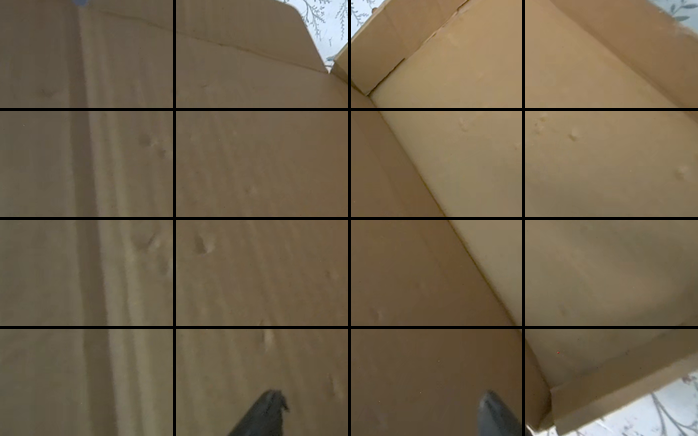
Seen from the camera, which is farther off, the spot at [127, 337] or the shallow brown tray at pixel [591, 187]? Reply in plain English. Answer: In this photo, of the spot at [127, 337] and the shallow brown tray at pixel [591, 187], the more distant one is the shallow brown tray at pixel [591, 187].
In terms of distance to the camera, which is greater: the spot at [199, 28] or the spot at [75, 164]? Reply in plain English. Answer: Between the spot at [199, 28] and the spot at [75, 164], the object deeper in the scene is the spot at [199, 28].
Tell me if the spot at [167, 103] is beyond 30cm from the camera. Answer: no
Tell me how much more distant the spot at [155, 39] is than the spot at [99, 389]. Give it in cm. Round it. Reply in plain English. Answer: In this image, the spot at [155, 39] is behind the spot at [99, 389] by roughly 9cm.
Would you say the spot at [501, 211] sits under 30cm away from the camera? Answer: yes
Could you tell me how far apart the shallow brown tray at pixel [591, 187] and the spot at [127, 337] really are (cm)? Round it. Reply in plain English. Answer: Going straight from the shallow brown tray at pixel [591, 187] to the spot at [127, 337] covers 25cm.
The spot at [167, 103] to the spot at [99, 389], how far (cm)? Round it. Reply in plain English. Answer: The real-world distance between the spot at [167, 103] and the spot at [99, 389] is approximately 12cm.
